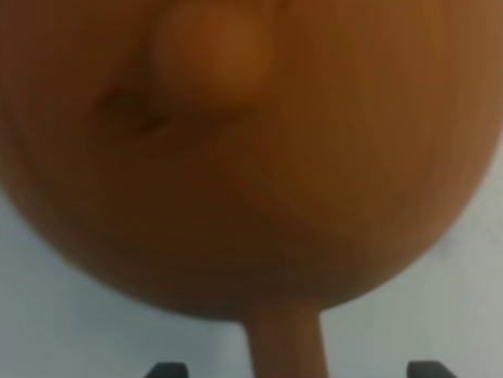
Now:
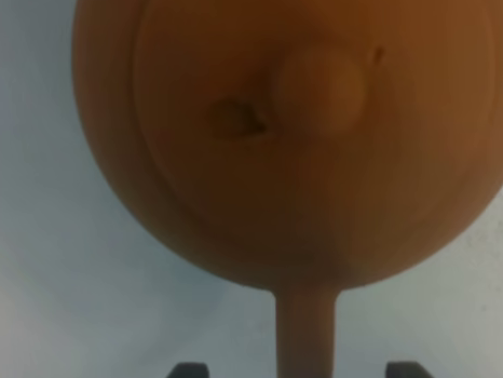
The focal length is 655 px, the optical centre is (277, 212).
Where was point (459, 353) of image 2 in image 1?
out of view
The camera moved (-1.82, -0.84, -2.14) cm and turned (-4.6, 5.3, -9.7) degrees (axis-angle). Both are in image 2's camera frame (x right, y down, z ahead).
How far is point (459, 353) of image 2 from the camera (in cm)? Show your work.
Same point in image 1: out of view, so can't triangulate
Estimated depth ≈ 20.6 cm
